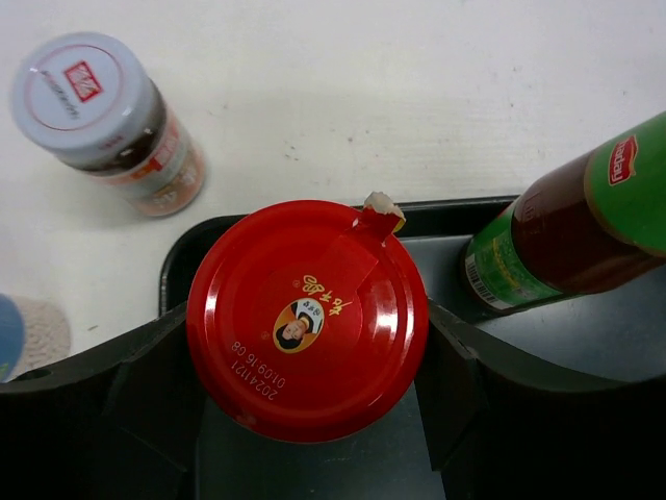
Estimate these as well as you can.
[INFO] the surface at [368, 389] camera depth (metres): 0.099
[INFO] lens-to-surface at [82, 201] distance (metres): 0.272
[INFO] dist the surface at [368, 389] to the surface at [304, 160] (metres): 0.201
[INFO] depth to the surface at [644, 172] (metres): 0.108
